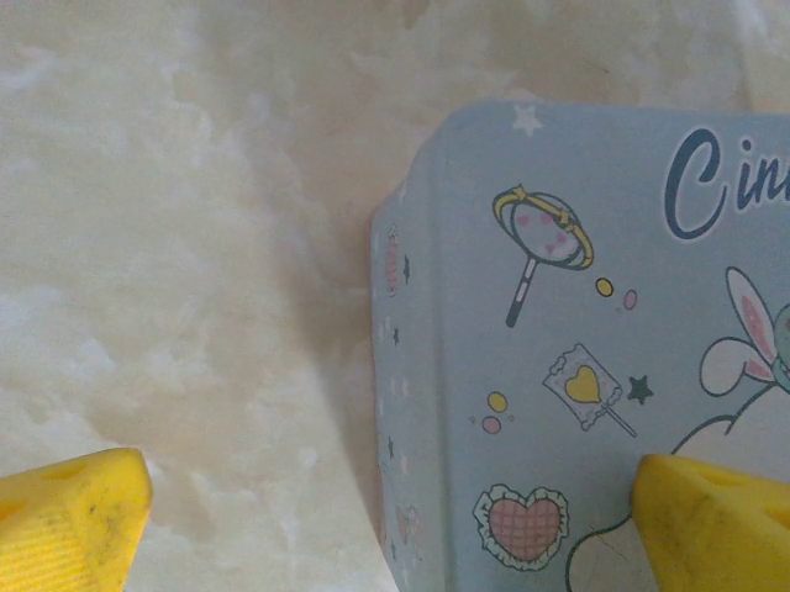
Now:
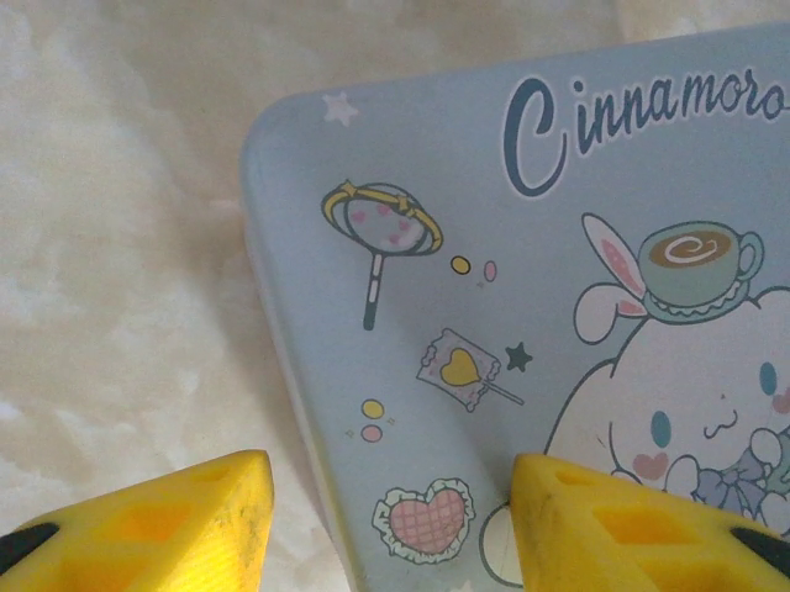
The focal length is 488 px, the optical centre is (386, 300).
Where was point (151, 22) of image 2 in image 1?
[313, 121]
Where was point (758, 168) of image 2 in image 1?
out of view
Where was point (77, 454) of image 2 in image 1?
[203, 515]
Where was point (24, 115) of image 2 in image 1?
[197, 200]
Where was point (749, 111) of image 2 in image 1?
out of view
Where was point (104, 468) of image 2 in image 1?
[224, 530]
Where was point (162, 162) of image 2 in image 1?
[308, 249]
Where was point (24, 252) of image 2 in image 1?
[181, 324]
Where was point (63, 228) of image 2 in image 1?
[216, 305]
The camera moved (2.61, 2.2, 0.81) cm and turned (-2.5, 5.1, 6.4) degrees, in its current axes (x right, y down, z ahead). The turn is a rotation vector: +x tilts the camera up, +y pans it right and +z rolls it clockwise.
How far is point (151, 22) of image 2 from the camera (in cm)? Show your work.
Same point in image 1: (313, 121)
Lens distortion: small
Corrected for the turn = (313, 121) rotated by (2.5, -5.1, -6.4) degrees = (245, 105)
Disparity in x = 245 - 151 = 94 px
Pixels from centre = 245 - 386 = -141 px
Depth = (focal length × move right - pixels from centre × move ahead) / disparity = (488 × 2.61 - (-141) × 0.81) / 94 = (1273.68 - (-114.21)) / 94 = 1387.89 / 94 = 14.8 cm
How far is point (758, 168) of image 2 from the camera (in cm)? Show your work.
Same point in image 1: out of view, so can't triangulate
Depth by eye ≈ 11.1 cm
